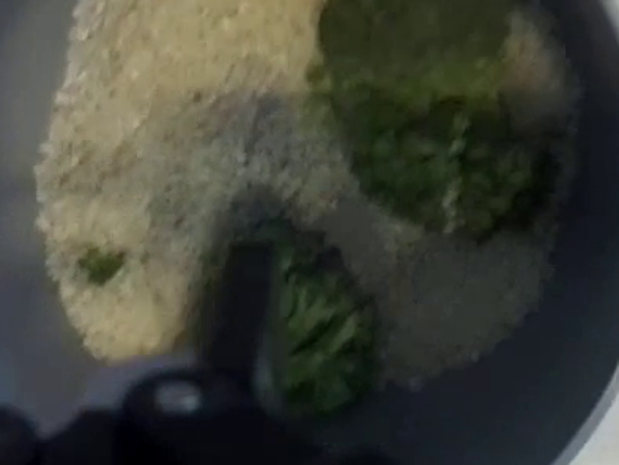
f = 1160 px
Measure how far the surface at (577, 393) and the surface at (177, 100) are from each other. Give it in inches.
6.3

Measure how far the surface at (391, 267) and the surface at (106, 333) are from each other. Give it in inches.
3.8

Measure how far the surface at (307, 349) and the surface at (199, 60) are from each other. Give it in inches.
3.9

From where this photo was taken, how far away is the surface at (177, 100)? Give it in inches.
14.8

